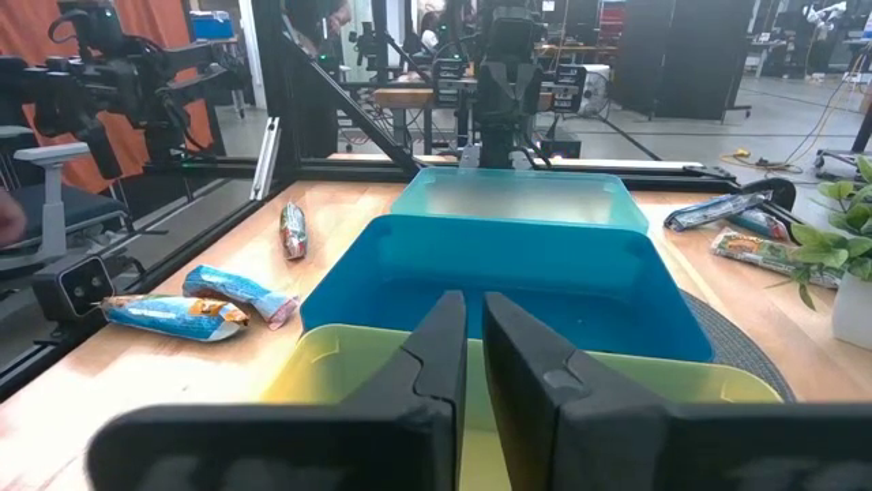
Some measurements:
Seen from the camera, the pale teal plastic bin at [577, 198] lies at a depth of 483 mm.
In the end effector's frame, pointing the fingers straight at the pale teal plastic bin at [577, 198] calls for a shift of 144 mm right and 69 mm down.
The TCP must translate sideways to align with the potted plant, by 284 mm right.
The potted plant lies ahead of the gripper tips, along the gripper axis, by 201 mm.
